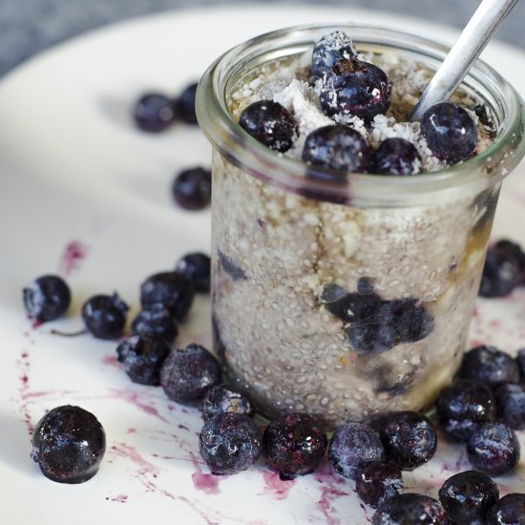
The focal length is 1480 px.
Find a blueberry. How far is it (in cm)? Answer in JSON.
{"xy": [69, 444], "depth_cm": 28.5}
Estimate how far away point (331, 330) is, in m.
0.287
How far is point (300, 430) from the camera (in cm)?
29.0
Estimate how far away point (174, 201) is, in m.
0.371
